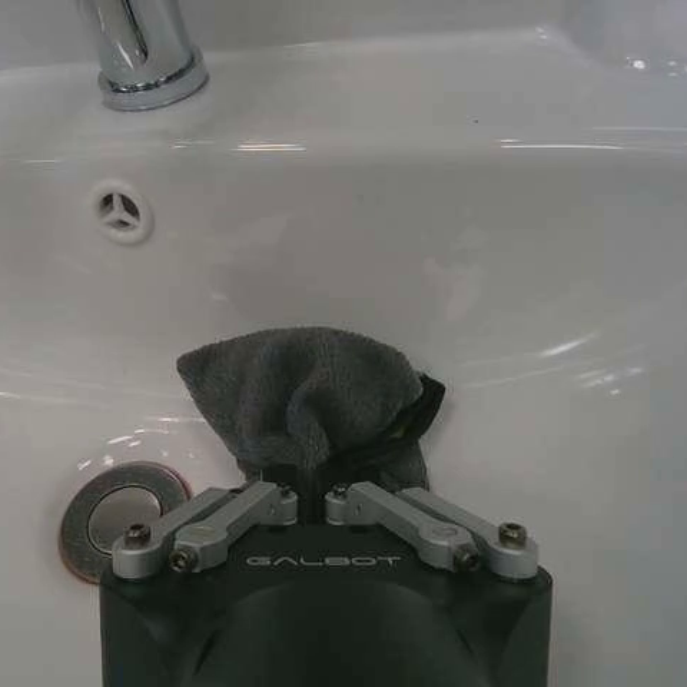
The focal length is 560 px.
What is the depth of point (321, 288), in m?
0.239
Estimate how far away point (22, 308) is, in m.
0.280
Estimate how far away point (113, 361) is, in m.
0.285
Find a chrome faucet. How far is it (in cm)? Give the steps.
Pixel: (142, 50)
Edges: (98, 59), (189, 36)
Size in pixels = √((189 − 98)² + (59 − 36)²) = 94 px
Physical size ≈ 4.1 cm
Distance from the camera = focal length × physical size ÷ size in pixels = 560 × 4.1 ÷ 94 = 24.4 cm
